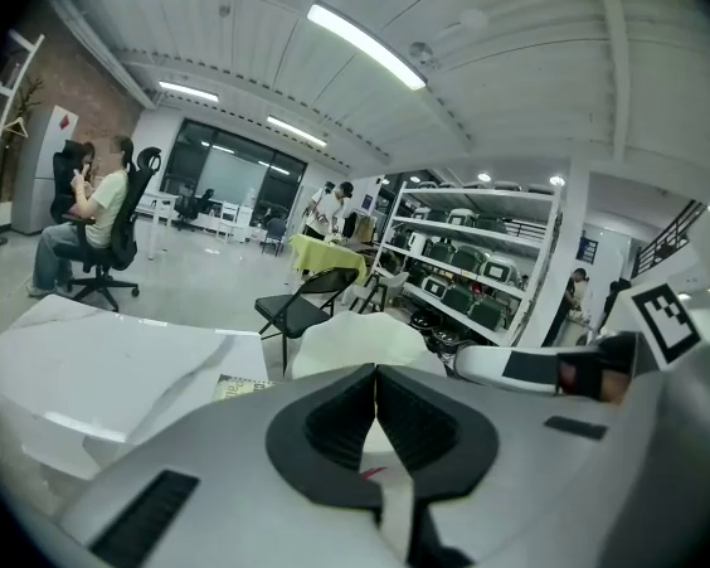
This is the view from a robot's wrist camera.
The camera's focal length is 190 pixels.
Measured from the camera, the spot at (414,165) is 3.12 meters away.
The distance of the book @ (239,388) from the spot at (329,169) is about 5.64 meters.
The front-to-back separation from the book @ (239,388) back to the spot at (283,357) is 0.50 meters.
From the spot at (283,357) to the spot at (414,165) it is 3.72 meters.
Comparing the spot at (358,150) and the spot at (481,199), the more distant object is the spot at (358,150).
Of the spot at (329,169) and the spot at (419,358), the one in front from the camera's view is the spot at (419,358).
